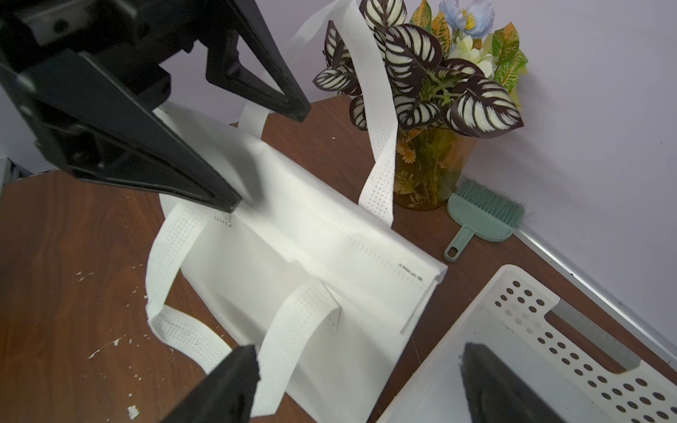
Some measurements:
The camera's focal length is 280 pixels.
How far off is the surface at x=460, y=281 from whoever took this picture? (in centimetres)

41.6 cm

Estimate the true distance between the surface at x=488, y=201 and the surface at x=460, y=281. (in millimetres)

172 mm

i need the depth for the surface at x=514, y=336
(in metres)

0.356 m

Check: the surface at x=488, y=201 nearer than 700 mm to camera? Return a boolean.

true

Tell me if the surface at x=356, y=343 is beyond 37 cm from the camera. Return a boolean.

false

